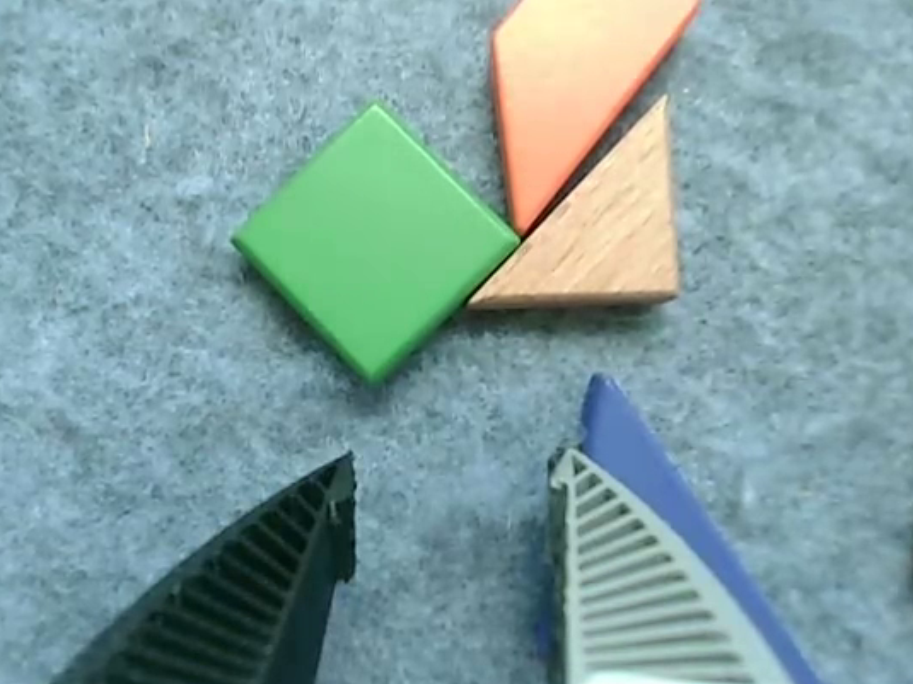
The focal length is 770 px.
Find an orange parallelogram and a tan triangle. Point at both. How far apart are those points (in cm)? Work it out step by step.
Orange parallelogram: at (601, 19), depth ~ 13.0 cm
Tan triangle: at (604, 249), depth ~ 12.7 cm
Difference across the image ~ 3.9 cm
Depth difference = 13.0 - 12.7 = 0.3 cm
Total distance = sqrt(difference across the image**2 + depth difference**2) = sqrt(3.9**2 + 0.3**2) = 3.9 cm
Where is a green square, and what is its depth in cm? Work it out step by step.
Location: (374, 241)
Edges: (302, 169), (448, 315)
Size in the image = sqrt((448 - 302)**2 + (315 - 169)**2) = 206 px
Physical size ~ 3.5 cm
Depth = focal length * physical size / size in the image = 770 * 3.5 / 206 = 13.1 cm
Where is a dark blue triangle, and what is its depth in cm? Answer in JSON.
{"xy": [620, 442], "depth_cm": 12.4}
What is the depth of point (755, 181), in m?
0.136
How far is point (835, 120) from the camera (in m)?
0.136
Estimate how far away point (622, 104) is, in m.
0.129
